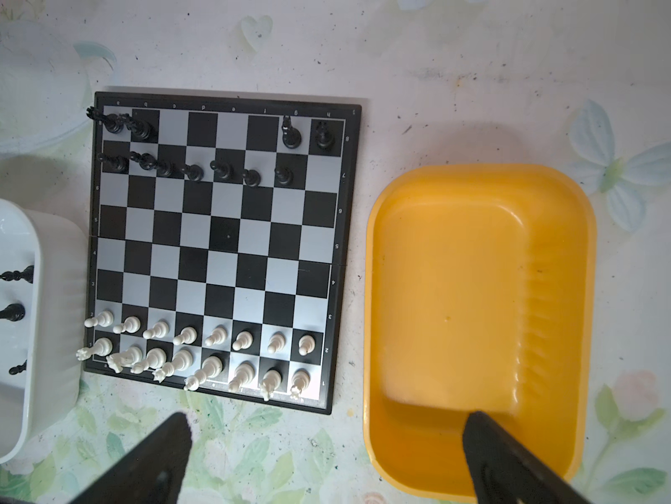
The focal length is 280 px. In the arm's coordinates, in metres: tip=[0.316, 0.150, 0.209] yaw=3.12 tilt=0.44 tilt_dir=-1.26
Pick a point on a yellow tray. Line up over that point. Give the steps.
Yellow tray: at (476, 284)
Going straight down, the gripper lands at: (353, 307)
Offset right in the picture ≈ 0.120 m
Offset up in the picture ≈ 0.024 m
Picture right, in the arm's axes = (cos(yaw), sin(yaw)) = (cos(3.12), sin(3.12)) = (-1.000, 0.022)
Picture up, in the arm's axes = (-sin(yaw), cos(yaw)) = (-0.022, -1.000)
Move = offset right * picture right + offset up * picture up = 0.120 * (-1.000, 0.022) + 0.024 * (-0.022, -1.000) = (-0.121, -0.021) m
New position = tip + move = (0.316, 0.150) + (-0.121, -0.021) = (0.195, 0.129) m
Distance to move = sqrt((-0.121)^2 + (-0.021)^2) = 0.123 m
Lined up before the move (within 0.02 m)? 0.123 >= 0.02, so no
